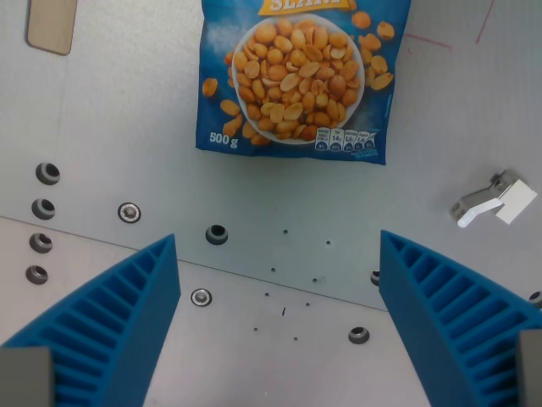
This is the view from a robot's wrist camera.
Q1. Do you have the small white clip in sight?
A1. yes

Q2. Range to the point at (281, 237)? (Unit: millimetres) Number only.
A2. 425

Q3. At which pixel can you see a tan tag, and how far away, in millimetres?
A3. (52, 25), 354 millimetres

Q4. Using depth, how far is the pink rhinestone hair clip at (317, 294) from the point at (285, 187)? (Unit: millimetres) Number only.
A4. not found

